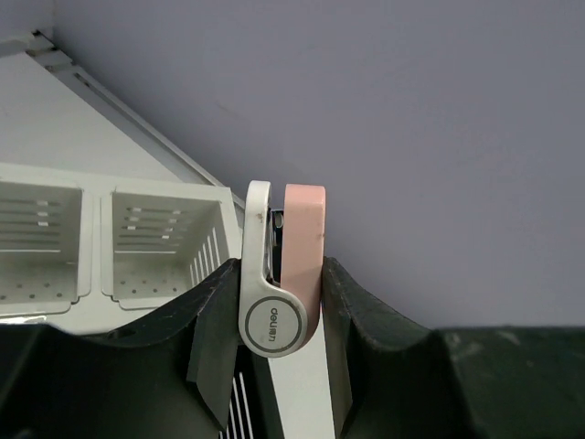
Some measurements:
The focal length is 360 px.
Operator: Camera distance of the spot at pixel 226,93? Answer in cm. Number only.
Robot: 40.7
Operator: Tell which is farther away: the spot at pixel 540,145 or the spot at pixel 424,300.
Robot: spot at pixel 424,300
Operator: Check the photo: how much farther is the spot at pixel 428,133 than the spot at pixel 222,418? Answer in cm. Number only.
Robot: 23.1
